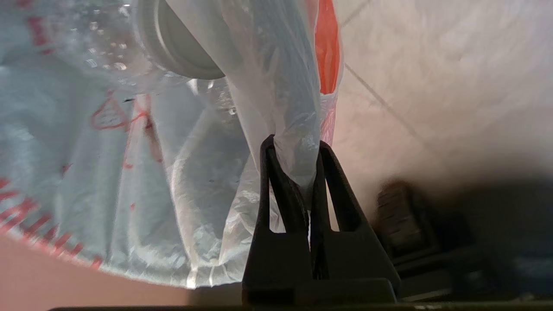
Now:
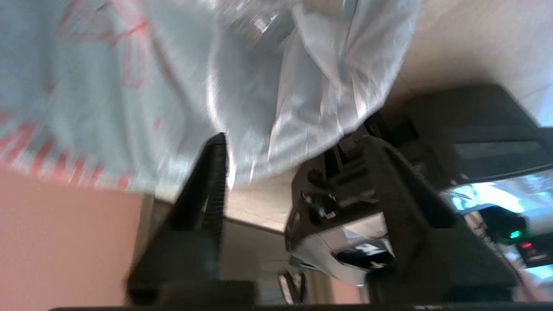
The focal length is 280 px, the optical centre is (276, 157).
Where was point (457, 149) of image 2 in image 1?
[518, 264]
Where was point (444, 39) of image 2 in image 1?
[494, 139]
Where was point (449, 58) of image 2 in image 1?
[501, 155]
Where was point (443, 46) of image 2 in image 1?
[494, 145]
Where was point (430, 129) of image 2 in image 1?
[485, 235]
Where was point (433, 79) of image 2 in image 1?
[486, 174]
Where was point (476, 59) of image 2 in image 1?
[533, 157]
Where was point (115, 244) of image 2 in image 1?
out of view
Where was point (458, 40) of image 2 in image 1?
[510, 141]
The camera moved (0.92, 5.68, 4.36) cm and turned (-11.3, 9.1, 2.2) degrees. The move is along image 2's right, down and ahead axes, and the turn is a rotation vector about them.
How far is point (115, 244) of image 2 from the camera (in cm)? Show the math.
Match in image 1: out of view, so can't triangulate
Estimated depth ~ 60.5 cm
